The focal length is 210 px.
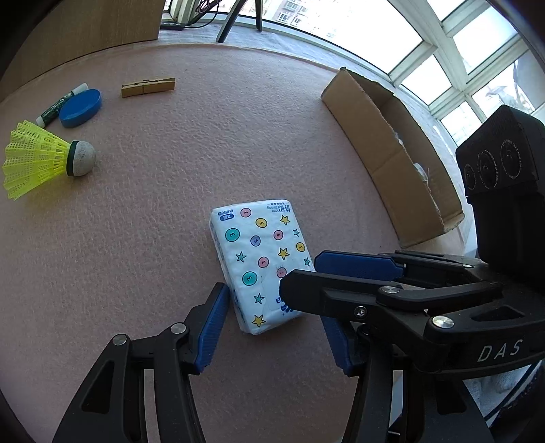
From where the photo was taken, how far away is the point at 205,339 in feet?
0.239

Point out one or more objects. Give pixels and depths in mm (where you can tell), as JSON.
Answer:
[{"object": "cardboard box", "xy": [385, 160], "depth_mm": 211}, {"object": "shuttlecock", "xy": [44, 158]}]

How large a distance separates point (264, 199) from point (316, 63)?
1.261ft

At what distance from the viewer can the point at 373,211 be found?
21.8cm

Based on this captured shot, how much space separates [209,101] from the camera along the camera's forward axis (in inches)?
7.04

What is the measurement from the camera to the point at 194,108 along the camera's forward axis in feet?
0.552

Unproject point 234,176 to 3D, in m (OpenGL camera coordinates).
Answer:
(-0.031, 0.044, -0.160)

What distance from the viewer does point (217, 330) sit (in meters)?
0.088

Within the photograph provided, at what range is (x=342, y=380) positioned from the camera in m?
0.135

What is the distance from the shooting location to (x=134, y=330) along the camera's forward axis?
9.6 centimetres

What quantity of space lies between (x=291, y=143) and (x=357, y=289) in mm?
169

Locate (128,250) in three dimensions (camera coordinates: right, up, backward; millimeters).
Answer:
(-92, -12, -110)

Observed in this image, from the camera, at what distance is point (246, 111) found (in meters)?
0.192

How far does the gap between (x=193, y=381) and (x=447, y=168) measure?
883 millimetres

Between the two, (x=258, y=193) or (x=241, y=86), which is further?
(x=241, y=86)

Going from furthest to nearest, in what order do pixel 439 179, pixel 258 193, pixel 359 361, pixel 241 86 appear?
pixel 439 179, pixel 241 86, pixel 258 193, pixel 359 361

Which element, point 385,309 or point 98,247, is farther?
point 98,247

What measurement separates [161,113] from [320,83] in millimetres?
278
